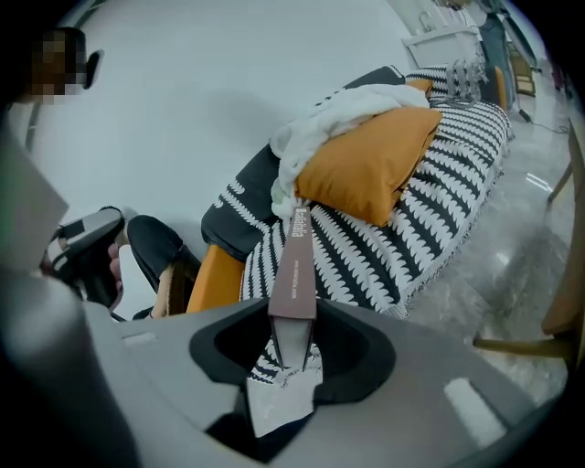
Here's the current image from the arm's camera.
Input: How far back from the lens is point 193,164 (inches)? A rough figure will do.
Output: It's 21 inches away.
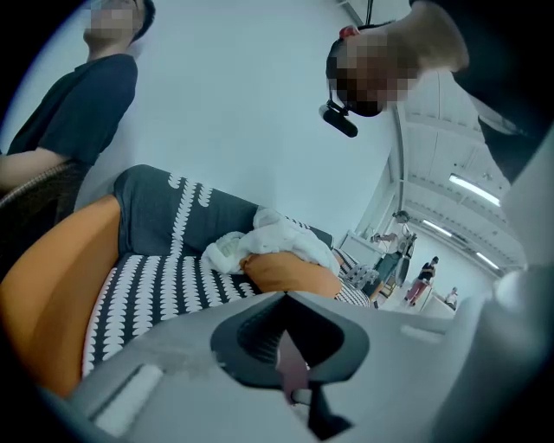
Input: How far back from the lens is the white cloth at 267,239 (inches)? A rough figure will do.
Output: It's 21 inches away.
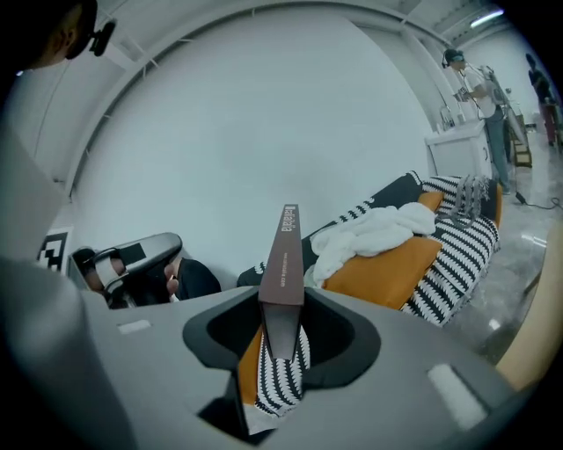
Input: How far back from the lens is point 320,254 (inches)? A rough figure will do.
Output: It's 27 inches away.
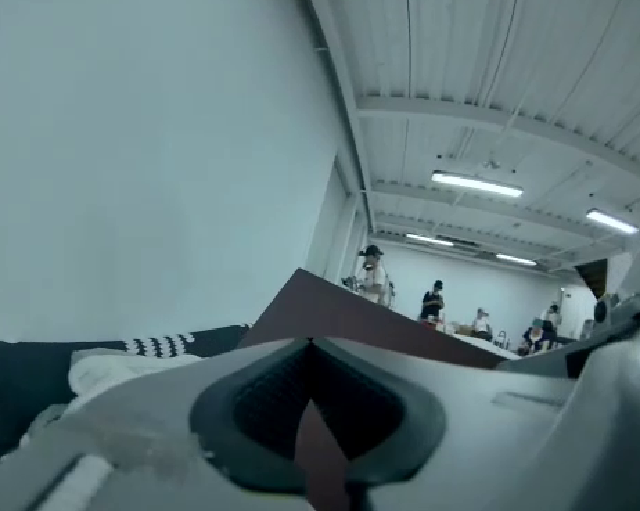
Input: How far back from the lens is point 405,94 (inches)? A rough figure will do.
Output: It's 65 inches away.
